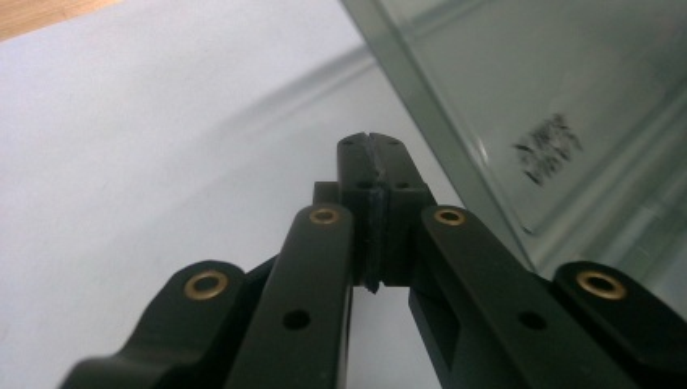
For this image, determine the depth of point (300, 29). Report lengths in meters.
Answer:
0.158
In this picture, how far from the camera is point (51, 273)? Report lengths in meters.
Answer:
0.106
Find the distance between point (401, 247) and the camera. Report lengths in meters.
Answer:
0.082
